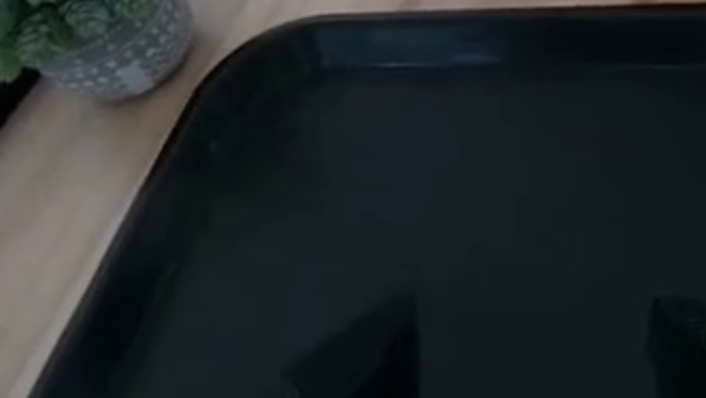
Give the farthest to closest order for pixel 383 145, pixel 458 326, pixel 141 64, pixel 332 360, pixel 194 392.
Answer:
pixel 141 64 > pixel 383 145 > pixel 194 392 > pixel 458 326 > pixel 332 360

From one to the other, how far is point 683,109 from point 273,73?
0.749 feet

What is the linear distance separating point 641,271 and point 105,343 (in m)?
0.244

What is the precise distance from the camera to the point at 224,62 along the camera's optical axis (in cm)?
41.0

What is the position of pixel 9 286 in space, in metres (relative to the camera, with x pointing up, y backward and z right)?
(-0.047, -0.409, -0.180)

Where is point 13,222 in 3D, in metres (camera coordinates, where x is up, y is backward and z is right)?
(-0.014, -0.439, -0.191)

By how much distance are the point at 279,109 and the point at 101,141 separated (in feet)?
0.395

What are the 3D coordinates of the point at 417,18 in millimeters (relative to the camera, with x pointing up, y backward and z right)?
(98, -375, 36)

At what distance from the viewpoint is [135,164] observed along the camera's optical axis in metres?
0.427

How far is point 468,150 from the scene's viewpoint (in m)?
0.334

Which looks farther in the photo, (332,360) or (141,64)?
(141,64)

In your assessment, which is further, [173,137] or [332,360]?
[173,137]

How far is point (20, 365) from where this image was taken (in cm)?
37.2

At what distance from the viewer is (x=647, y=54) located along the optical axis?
31.8 centimetres

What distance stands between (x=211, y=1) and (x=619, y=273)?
0.346 metres

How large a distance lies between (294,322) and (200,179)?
0.377 ft

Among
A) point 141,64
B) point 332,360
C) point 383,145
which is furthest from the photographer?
point 141,64

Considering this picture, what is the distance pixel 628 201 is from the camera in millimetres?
284

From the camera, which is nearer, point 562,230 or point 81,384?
point 562,230

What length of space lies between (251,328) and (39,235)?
0.168m

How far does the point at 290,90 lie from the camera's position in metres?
0.408

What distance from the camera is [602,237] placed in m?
0.279

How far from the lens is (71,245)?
16.04 inches
